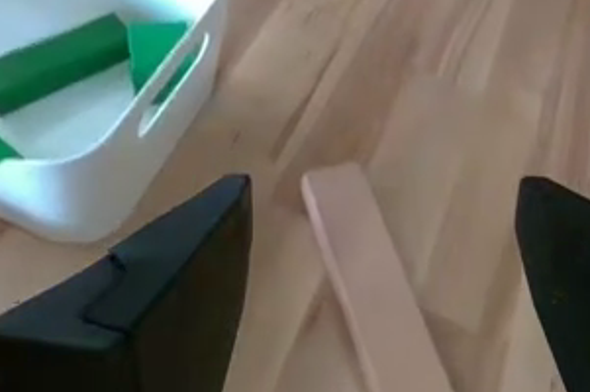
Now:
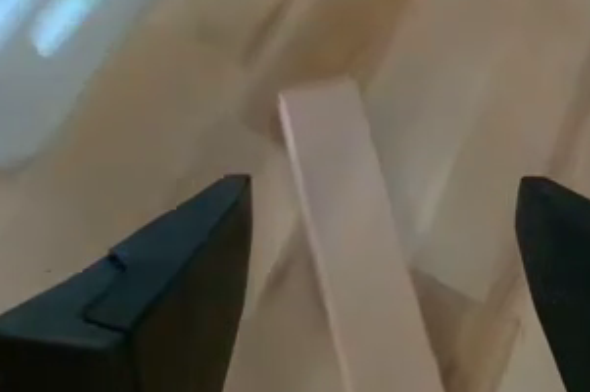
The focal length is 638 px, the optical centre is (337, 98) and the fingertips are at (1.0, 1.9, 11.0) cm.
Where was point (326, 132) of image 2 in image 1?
[342, 200]
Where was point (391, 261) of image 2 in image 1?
[401, 297]
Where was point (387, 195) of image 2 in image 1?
[393, 248]
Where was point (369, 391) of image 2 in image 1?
out of view
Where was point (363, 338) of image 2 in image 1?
[385, 357]
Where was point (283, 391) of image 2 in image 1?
out of view
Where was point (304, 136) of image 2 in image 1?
[325, 205]
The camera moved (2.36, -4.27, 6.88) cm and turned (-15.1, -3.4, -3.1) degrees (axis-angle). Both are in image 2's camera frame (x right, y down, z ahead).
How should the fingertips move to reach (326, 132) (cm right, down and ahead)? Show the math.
Same point in image 1: (342, 200)
Lens distortion: small
Without the rotation = (342, 200) rotated by (15.1, 3.4, 3.1) degrees = (379, 32)
Shift in y = 32 - 132 = -100 px
Pixels from centre = 32 - 98 = -66 px
Depth = (focal length · move down - pixels from centre · move ahead) / shift = (638 · (-4.27) - (-66) · 6.88) / (-100) = (-2724.26 - (-454.08)) / (-100) = -2270.18 / (-100) = 22.7 cm
Right of the camera = (x - centre x) · depth / focal length = (326 - 337) · 22.7 / 638 = -0.4 cm
Down from the camera = (y - centre y) · depth / focal length = (132 - 98) · 22.7 / 638 = 1.2 cm
From the fingertips = (right, down, depth) - fingertips = (-0.4, 1.2, 22.7) - (1.0, 1.9, 11.0) = (-1.4, -0.7, 11.7) cm
Would the fingertips close on that exact spot? no
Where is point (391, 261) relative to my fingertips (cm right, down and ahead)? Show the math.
Same point in image 1: (401, 297)
Lens distortion: small
Without the rotation = (401, 297) rotated by (15.1, 3.4, 3.1) degrees = (430, 128)
Shift in y = 128 - 261 = -133 px
Pixels from centre = 128 - 98 = 30 px
Depth = (focal length · move down - pixels from centre · move ahead) / shift = (638 · (-4.27) - 30 · 6.88) / (-133) = (-2724.26 - 206.4) / (-133) = -2930.66 / (-133) = 22.0 cm
Right of the camera = (x - centre x) · depth / focal length = (391 - 337) · 22.0 / 638 = 1.9 cm
Down from the camera = (y - centre y) · depth / focal length = (261 - 98) · 22.0 / 638 = 5.6 cm
From the fingertips = (right, down, depth) - fingertips = (1.9, 5.6, 22.0) - (1.0, 1.9, 11.0) = (0.9, 3.7, 11.0) cm
Would the fingertips close on that exact spot? no
